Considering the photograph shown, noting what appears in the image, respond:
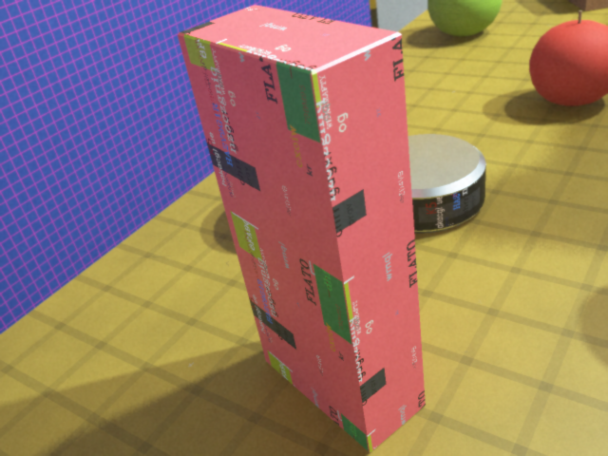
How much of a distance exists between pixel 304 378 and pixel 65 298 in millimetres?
199

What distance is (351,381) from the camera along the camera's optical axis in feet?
0.85

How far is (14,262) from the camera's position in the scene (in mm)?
577

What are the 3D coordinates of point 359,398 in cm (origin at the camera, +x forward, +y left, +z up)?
(26.2, -2.4, -7.3)

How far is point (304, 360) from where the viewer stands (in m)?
0.29

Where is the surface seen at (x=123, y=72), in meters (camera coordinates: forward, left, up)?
(0.634, 0.187, 0.161)

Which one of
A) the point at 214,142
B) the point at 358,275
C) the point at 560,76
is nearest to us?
the point at 358,275

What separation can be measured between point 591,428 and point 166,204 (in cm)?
54.9

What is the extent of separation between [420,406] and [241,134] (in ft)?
0.52

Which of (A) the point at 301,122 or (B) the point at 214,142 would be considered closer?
(A) the point at 301,122

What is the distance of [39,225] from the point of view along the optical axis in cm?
59.0

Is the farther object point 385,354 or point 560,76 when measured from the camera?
point 560,76

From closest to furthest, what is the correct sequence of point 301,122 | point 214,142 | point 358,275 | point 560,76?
point 301,122
point 358,275
point 214,142
point 560,76

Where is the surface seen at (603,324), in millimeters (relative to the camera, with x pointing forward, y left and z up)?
(324, -158, -51)

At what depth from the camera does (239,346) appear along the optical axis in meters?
0.35

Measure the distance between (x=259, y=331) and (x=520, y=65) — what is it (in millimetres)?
442

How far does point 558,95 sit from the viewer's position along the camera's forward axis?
1.671 ft

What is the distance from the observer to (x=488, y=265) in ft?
1.24

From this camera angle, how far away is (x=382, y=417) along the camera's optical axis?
0.28 m

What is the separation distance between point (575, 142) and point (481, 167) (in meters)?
0.12

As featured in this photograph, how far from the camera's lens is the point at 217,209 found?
481mm

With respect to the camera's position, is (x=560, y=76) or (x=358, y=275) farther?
(x=560, y=76)

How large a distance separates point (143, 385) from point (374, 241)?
18.0 centimetres
